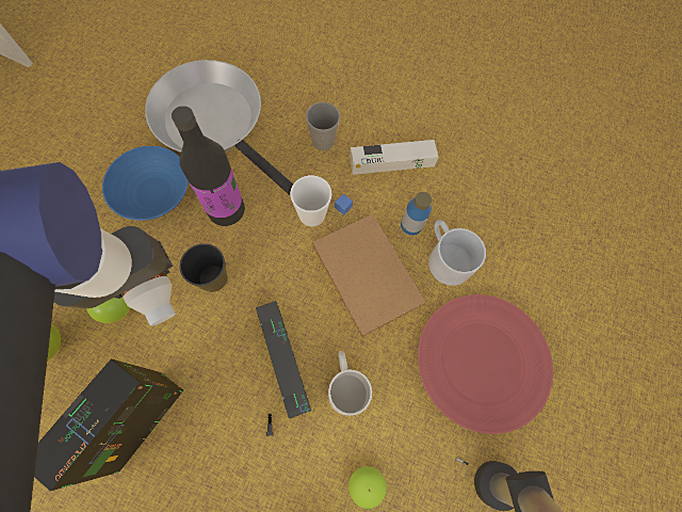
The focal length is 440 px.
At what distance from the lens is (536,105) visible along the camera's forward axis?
1.025 meters

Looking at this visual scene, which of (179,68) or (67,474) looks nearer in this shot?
(67,474)

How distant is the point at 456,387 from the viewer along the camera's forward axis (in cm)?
80.0

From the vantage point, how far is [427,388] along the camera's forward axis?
78.6cm

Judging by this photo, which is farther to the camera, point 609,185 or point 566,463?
point 609,185

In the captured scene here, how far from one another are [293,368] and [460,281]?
1.151ft

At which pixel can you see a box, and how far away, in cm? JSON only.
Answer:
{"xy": [282, 360], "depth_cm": 76.6}

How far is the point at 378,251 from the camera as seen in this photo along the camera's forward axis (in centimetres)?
86.6

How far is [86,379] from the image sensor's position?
2.573ft

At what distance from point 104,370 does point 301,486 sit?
36.8 cm

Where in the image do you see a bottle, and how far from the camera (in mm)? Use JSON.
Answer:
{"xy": [208, 171], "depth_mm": 710}

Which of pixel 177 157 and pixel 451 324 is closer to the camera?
pixel 451 324

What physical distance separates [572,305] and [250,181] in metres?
0.689

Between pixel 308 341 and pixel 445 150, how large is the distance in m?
0.507

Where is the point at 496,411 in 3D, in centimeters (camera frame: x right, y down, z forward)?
(27.3, 27.3, 78.4)

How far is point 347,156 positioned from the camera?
0.959 meters

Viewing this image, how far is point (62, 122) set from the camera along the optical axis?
0.960 meters

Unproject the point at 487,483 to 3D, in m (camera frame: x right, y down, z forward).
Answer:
(0.237, 0.369, 0.721)

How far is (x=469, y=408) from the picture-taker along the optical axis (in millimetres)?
784
